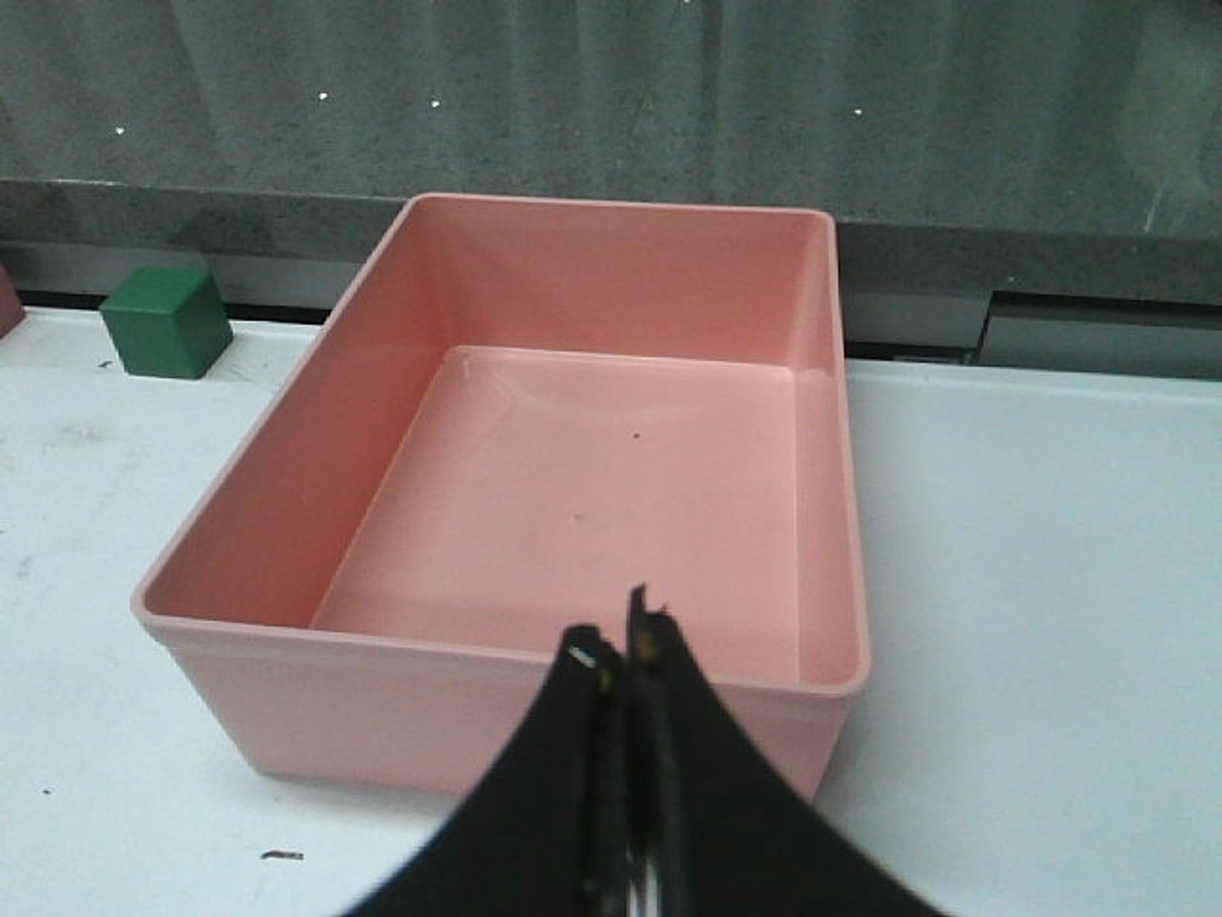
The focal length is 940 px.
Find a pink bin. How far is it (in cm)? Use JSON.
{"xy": [480, 669], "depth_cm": 29.9}
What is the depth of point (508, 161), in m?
0.60
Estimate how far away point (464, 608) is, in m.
0.44
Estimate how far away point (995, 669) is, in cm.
40.9
